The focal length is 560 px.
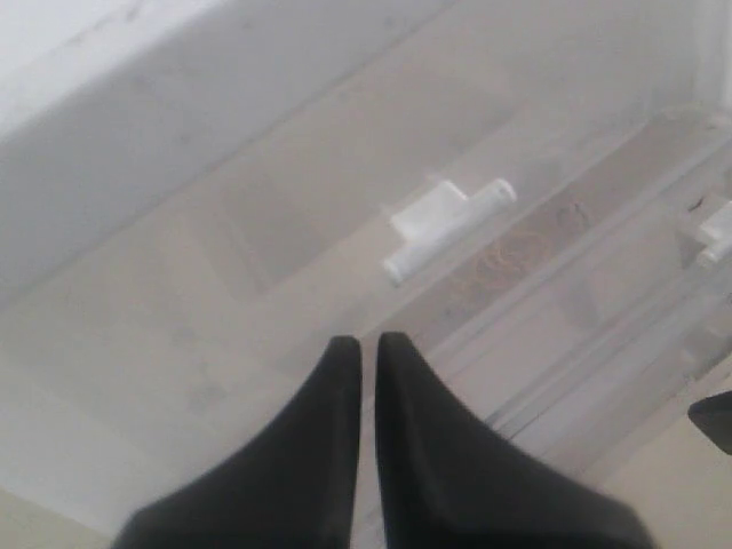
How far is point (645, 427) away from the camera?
0.259 m

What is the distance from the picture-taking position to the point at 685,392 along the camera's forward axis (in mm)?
262

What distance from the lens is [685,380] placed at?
0.262 metres

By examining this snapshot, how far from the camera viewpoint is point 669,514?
23.3 cm

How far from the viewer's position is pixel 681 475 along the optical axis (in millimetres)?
240

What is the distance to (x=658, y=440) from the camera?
251mm
